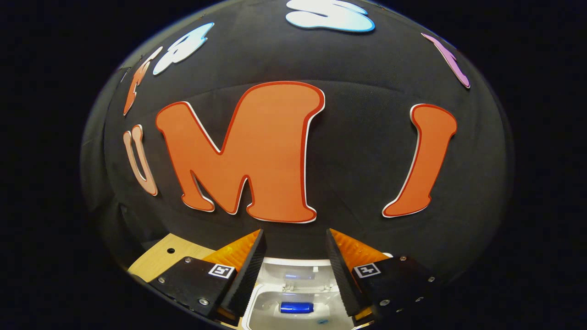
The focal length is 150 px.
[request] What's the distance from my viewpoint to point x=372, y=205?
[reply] About 260 mm.
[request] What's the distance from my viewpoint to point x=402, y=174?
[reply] About 223 mm.
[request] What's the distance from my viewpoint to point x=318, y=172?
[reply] About 233 mm.
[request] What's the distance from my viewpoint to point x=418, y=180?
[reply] About 224 mm.
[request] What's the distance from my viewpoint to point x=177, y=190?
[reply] About 297 mm.
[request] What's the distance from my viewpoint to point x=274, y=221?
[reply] About 290 mm.
